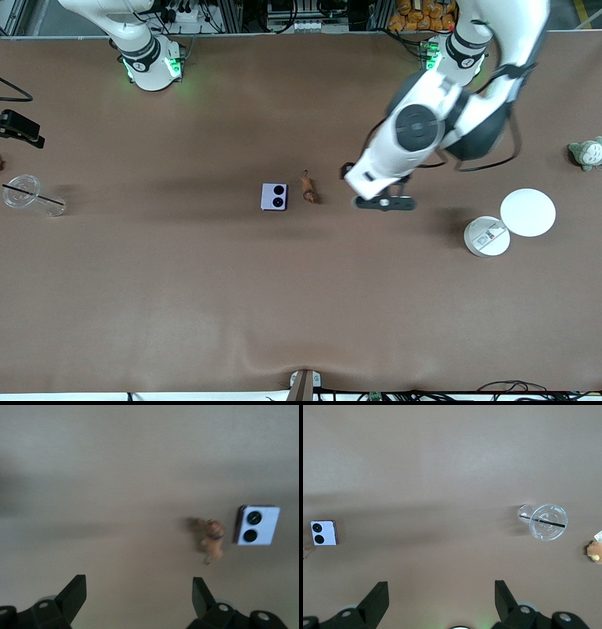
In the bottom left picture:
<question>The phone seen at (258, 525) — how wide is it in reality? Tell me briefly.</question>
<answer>roughly 0.081 m</answer>
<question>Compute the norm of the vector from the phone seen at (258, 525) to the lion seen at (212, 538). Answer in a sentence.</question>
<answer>I'd say 0.119 m.</answer>
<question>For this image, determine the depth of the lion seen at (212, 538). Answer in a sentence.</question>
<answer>It's roughly 0.320 m from the lens.</answer>
